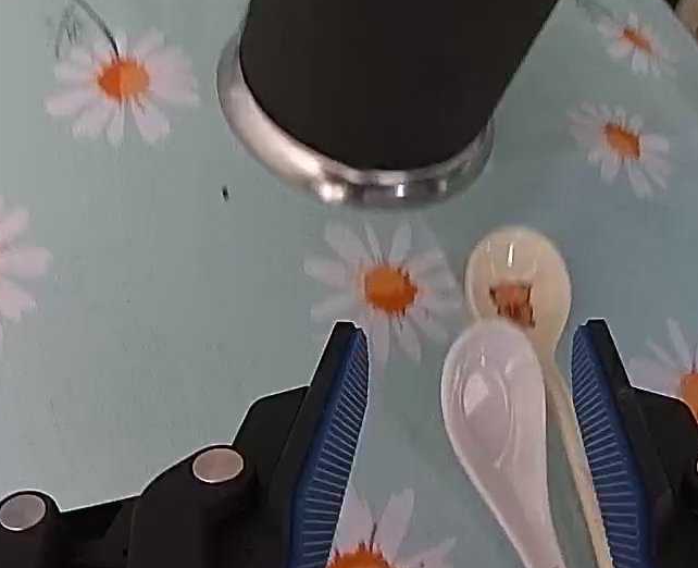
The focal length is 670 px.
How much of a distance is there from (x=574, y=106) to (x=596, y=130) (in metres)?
0.017

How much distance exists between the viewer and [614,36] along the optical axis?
351 millimetres

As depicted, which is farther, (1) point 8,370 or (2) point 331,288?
(2) point 331,288

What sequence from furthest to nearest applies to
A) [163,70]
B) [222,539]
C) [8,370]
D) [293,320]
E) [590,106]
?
[590,106], [163,70], [293,320], [8,370], [222,539]

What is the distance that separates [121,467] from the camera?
0.603 feet

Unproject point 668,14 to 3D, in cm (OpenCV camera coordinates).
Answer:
(20.3, -17.1, 37.2)

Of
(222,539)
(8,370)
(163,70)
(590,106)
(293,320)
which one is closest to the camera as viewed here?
(222,539)

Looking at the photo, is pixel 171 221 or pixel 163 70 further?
pixel 163 70

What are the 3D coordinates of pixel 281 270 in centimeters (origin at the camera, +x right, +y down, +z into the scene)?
(-2.3, -0.4, 22.8)

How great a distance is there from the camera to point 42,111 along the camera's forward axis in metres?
0.233

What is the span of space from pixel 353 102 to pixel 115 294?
100 millimetres

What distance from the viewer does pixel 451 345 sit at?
0.750ft

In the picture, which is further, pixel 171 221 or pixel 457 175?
pixel 457 175

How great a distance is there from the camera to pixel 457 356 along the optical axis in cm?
21.2

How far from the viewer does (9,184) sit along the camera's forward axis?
0.707ft

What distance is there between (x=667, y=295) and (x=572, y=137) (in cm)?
8.8

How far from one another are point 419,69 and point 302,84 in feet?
0.140

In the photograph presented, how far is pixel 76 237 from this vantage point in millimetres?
214

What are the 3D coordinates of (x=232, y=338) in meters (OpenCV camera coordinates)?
(-0.037, 0.018, 0.212)

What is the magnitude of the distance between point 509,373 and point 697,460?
0.440 feet

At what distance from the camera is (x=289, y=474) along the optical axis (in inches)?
3.36

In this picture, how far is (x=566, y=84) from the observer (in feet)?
1.039

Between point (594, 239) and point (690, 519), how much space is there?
0.697 ft
